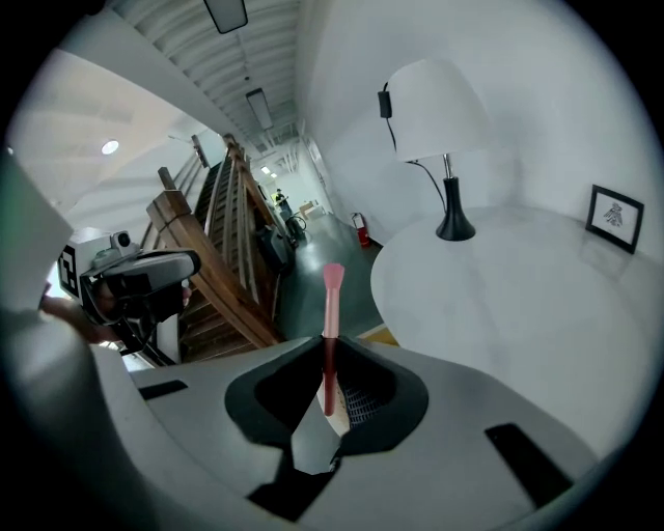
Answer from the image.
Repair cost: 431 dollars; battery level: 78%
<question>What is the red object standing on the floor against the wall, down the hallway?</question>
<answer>It is a fire extinguisher.</answer>
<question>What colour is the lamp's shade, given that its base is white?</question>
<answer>Black</answer>
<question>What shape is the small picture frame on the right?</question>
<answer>rectangular</answer>
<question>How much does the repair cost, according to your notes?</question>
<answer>431 dollars</answer>
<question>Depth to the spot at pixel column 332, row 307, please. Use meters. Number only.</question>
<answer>0.11</answer>
